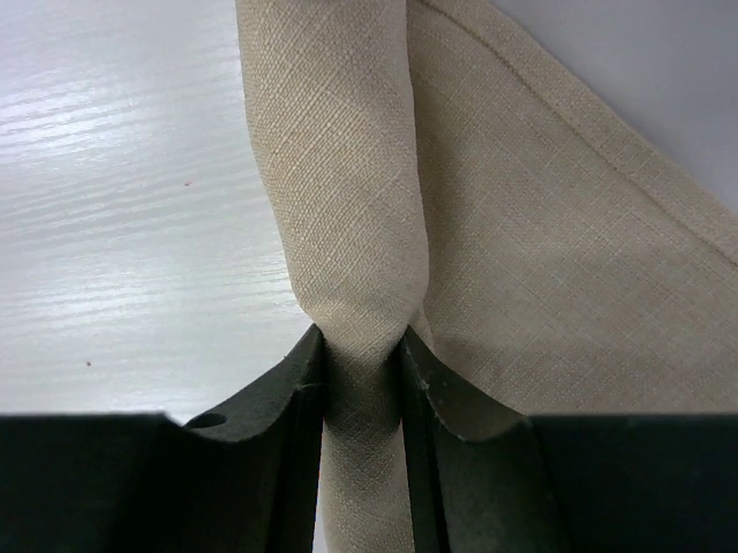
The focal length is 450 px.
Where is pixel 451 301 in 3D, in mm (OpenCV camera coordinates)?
(28, 8, 149)

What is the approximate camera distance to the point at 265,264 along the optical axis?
0.537 ft

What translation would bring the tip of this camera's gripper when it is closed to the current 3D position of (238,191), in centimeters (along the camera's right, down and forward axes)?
(-4.4, -5.1, 1.1)

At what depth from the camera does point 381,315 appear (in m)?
0.123

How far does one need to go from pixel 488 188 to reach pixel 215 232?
0.098m

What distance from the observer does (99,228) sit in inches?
7.06

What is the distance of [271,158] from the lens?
0.384 ft

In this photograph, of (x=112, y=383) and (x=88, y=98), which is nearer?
(x=88, y=98)

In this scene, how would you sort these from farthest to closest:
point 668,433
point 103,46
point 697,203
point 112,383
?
point 112,383
point 103,46
point 697,203
point 668,433

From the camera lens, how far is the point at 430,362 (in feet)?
0.386

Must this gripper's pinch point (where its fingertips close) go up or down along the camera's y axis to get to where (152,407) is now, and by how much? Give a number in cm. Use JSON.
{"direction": "down", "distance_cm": 3.5}

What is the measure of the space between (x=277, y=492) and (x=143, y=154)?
147mm

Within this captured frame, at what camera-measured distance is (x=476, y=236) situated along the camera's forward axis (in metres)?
0.141

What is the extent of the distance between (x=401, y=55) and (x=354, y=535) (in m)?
0.143

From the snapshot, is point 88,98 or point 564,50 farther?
point 88,98

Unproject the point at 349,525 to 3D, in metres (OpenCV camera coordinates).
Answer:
(-0.005, 0.079, 0.143)

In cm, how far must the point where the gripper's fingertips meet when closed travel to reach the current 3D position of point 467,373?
3.8

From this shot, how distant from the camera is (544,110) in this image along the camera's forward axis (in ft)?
0.427

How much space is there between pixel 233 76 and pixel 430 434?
13.4 centimetres

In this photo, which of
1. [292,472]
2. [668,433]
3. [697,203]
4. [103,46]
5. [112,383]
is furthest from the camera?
[112,383]

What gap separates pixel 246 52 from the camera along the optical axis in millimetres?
114

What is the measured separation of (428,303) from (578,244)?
5.0 cm

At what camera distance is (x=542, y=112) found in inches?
5.13

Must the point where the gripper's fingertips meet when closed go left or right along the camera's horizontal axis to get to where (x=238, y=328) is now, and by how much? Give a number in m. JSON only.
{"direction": "left", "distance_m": 0.047}

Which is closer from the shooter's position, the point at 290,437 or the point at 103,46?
the point at 290,437

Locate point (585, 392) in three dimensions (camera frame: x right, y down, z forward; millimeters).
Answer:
(70, 37, 144)

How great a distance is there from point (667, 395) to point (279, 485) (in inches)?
5.06
